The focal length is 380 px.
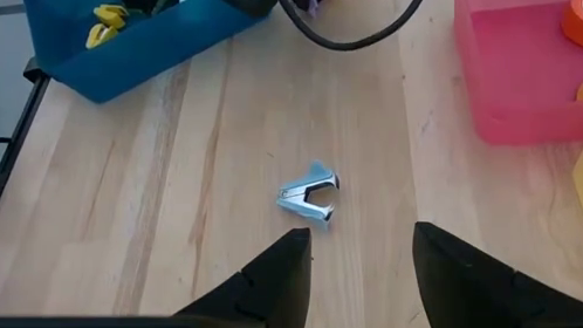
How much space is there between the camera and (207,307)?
6.1 centimetres

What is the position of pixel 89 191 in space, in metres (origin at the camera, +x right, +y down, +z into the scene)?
(-0.200, 0.028, 0.395)

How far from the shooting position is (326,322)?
0.28 m

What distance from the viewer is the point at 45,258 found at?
36.9cm

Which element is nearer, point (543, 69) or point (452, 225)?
point (452, 225)

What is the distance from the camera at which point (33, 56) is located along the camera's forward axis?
515 mm

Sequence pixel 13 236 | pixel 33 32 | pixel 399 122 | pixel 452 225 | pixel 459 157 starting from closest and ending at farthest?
pixel 452 225
pixel 459 157
pixel 399 122
pixel 13 236
pixel 33 32

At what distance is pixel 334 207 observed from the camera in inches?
12.85

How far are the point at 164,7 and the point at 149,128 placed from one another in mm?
146

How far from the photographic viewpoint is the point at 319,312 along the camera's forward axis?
28.8 cm

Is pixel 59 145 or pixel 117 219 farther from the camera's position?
pixel 59 145

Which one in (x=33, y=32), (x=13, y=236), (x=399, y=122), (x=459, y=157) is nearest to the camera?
(x=459, y=157)

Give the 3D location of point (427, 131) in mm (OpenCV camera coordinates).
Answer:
(126, -30, 341)

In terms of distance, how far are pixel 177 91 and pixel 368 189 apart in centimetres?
24.3

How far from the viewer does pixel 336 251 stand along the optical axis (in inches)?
12.12

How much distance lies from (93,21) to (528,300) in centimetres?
58.8

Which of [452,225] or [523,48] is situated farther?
[523,48]

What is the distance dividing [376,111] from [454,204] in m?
0.12

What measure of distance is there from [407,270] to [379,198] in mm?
64

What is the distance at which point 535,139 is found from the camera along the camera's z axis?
303mm

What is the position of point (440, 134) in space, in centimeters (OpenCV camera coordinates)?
(13.7, -2.7, 33.6)

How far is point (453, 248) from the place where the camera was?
0.272ft

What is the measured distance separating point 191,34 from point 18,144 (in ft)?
0.76
